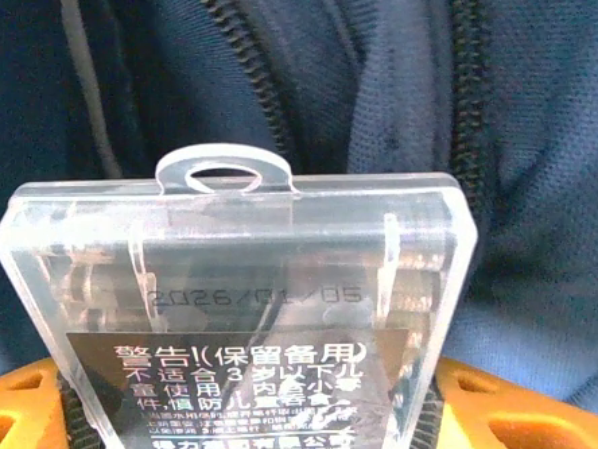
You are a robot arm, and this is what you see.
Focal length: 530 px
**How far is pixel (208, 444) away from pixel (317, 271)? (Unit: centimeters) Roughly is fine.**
4

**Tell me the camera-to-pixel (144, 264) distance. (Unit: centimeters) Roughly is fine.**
6

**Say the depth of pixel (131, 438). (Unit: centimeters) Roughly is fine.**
9

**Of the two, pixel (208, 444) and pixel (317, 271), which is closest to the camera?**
pixel (317, 271)

